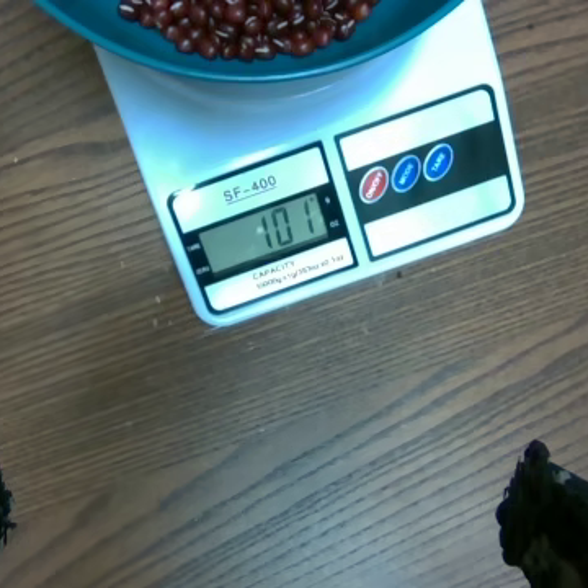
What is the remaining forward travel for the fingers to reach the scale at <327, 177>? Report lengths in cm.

15.1 cm

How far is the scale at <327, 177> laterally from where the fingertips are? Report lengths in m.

0.026 m right

